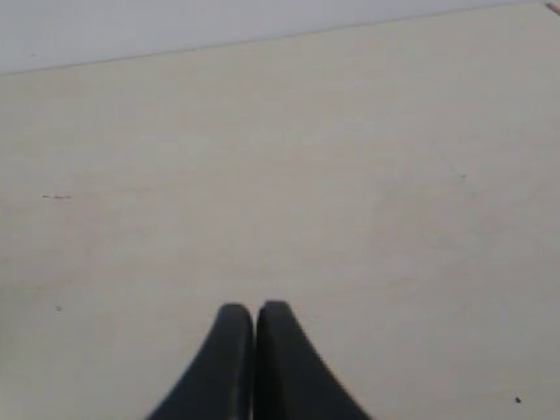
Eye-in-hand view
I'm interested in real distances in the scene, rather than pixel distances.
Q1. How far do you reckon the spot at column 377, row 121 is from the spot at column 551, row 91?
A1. 5.8 inches

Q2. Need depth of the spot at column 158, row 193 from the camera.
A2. 18.5 inches

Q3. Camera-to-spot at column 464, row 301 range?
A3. 14.1 inches

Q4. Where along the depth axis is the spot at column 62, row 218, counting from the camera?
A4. 17.9 inches

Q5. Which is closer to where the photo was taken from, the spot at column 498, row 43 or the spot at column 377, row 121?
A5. the spot at column 377, row 121

